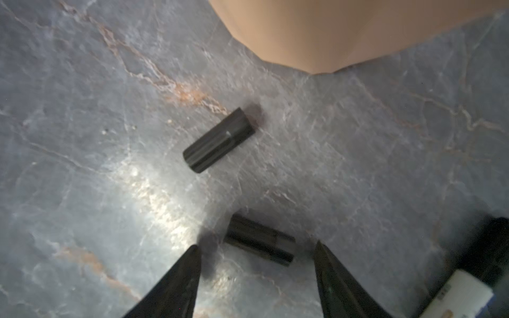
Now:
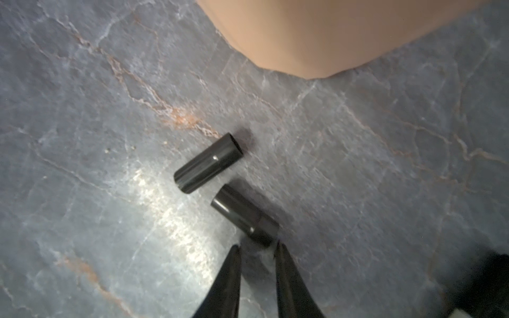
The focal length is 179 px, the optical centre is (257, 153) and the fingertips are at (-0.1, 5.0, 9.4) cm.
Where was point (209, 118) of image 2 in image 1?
[216, 94]
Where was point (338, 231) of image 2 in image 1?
[349, 204]
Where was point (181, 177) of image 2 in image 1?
[191, 155]
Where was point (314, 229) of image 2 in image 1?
[326, 204]
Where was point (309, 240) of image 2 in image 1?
[322, 215]
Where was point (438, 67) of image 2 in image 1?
[447, 38]
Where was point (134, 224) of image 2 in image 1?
[140, 209]
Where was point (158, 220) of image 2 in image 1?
[166, 203]
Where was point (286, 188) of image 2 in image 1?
[298, 164]
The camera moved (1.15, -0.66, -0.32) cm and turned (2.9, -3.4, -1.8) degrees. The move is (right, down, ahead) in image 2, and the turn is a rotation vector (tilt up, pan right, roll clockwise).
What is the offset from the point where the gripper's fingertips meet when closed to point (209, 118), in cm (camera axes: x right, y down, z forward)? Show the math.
In image 1: (216, 94)
Lens distortion: small
Without the rotation = (216, 94) rotated by (-2.9, 3.4, 1.8) degrees = (229, 103)
Disparity in x = 229 − 209 = 20 px
Pixels from centre = 229 − 257 = -28 px
Depth = (focal length × move right − pixels from centre × move ahead) ÷ disparity = (179 × 1.15 − (-28) × (-0.32)) ÷ 20 = (205.85 − 8.96) ÷ 20 = 196.89 ÷ 20 = 9.8 cm
Right of the camera = (x − centre x) × depth ÷ focal length = (209 − 257) × 9.8 ÷ 179 = -2.6 cm
Down from the camera = (y − centre y) × depth ÷ focal length = (118 − 153) × 9.8 ÷ 179 = -1.9 cm
From the fingertips = (right, down, depth) − fingertips = (-2.6, -1.9, 9.8) − (-0.1, 5.0, 9.4) = (-2.5, -6.9, 0.4) cm
If I closed now, would that point be between the fingertips? no
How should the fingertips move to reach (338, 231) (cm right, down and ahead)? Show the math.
In image 1: (349, 204)
Lens distortion: small
Without the rotation = (349, 204) rotated by (-2.9, 3.4, 1.8) degrees = (363, 219)
Disparity in x = 363 − 338 = 25 px
Pixels from centre = 363 − 257 = 106 px
Depth = (focal length × move right − pixels from centre × move ahead) ÷ disparity = (179 × 1.15 − 106 × (-0.32)) ÷ 25 = (205.85 − (-33.92)) ÷ 25 = 239.77 ÷ 25 = 9.6 cm
Right of the camera ≈ 4.4 cm
Down from the camera ≈ 3.9 cm
From the fingertips = (right, down, depth) − fingertips = (4.4, 3.9, 9.6) − (-0.1, 5.0, 9.4) = (4.5, -1.1, 0.2) cm
If I closed now, would that point be between the fingertips? maybe
